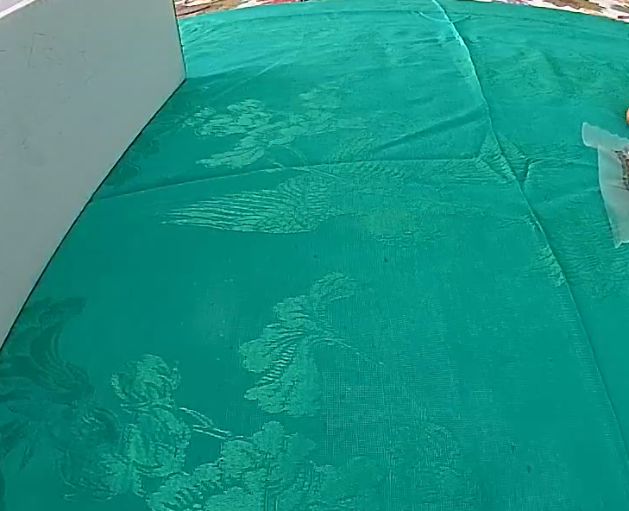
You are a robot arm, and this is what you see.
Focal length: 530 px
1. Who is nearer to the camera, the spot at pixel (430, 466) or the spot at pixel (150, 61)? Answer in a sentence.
Of the spot at pixel (430, 466) and the spot at pixel (150, 61), the lower depth value goes to the spot at pixel (430, 466).
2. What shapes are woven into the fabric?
Leaves and flowers
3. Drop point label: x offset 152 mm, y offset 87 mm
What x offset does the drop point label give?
The label gives an x offset of 152 mm.
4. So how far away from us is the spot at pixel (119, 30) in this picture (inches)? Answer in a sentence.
From the viewpoint of this photo, the spot at pixel (119, 30) is 10.1 in away.
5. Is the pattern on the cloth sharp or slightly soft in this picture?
Slightly soft
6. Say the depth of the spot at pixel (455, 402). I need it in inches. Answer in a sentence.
The camera is separated from the spot at pixel (455, 402) by 5.1 in.
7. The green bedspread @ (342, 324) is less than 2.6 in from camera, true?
No
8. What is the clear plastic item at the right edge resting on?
The clear plastic item is resting on the green cloth.
